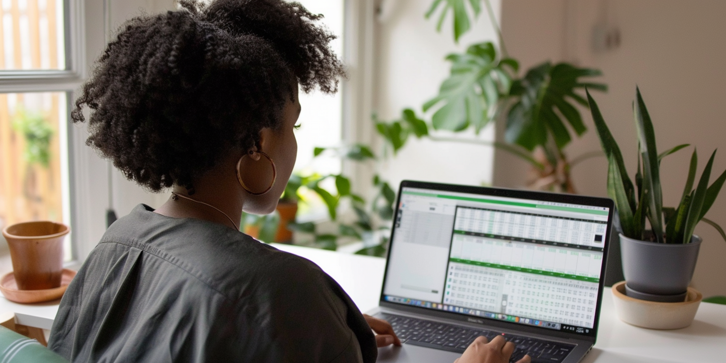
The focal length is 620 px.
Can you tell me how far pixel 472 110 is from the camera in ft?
7.18

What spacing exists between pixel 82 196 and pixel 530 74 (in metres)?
1.50

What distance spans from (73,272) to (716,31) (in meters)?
2.50

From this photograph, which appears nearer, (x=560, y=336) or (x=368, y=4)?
(x=560, y=336)

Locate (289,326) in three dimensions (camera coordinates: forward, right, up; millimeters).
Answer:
(684, -80, -159)

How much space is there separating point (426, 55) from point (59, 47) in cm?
149

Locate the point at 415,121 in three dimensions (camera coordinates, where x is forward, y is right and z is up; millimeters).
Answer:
(2293, 192, 221)

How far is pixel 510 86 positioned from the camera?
7.11 feet

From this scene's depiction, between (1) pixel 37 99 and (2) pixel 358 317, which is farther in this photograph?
(1) pixel 37 99

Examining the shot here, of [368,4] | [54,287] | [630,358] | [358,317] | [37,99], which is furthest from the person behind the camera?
[368,4]

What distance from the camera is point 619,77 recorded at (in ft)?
9.00

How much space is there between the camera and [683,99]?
8.61 feet

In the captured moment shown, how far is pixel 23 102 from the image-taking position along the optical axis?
147cm

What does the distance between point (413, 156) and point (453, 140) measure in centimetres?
26

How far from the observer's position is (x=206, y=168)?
814mm

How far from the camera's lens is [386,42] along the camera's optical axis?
2.65m

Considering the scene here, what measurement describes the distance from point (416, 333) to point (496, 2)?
167 centimetres

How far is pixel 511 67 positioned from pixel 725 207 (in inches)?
42.5

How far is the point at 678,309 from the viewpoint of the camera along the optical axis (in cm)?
112

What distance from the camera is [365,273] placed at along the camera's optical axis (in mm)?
1438

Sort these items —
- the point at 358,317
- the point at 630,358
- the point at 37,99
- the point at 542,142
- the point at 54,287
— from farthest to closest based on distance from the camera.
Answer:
the point at 542,142, the point at 37,99, the point at 54,287, the point at 630,358, the point at 358,317

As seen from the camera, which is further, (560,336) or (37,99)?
(37,99)

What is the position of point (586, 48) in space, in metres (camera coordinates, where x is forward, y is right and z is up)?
(2.81, 1.01, 0.60)
